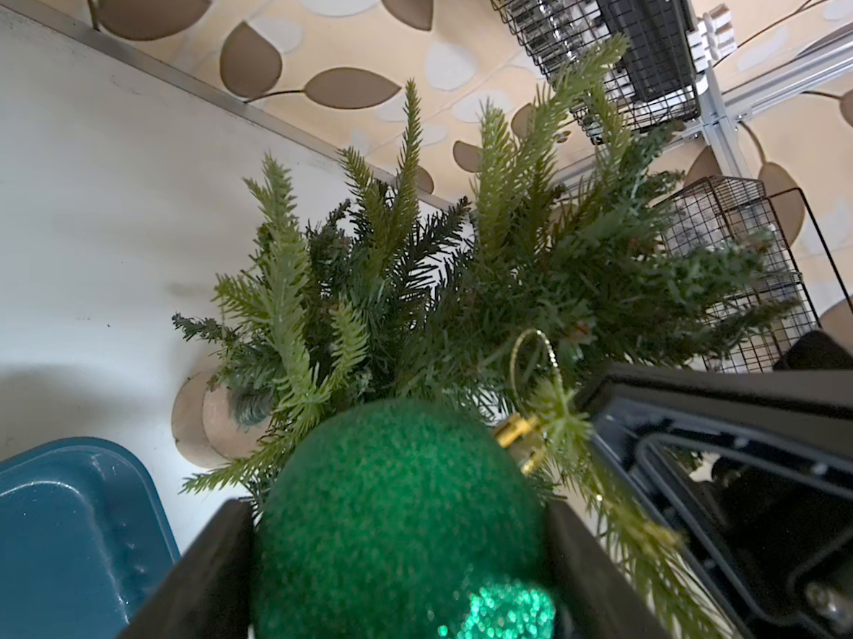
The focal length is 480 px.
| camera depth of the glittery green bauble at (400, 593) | 6.9 centimeters |
